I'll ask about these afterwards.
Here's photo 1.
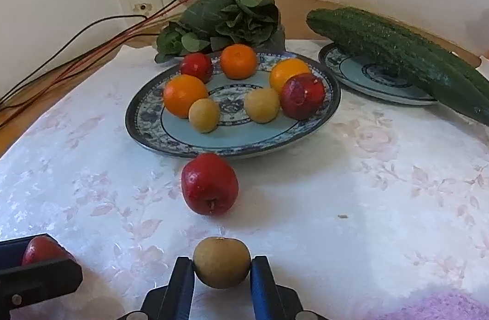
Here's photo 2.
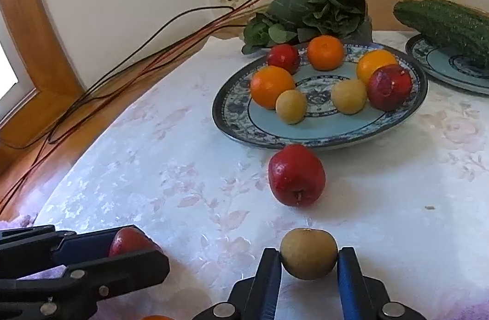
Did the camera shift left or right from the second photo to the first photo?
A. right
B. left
A
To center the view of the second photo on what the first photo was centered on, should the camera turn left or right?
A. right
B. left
A
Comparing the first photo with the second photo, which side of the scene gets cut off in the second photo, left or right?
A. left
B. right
B
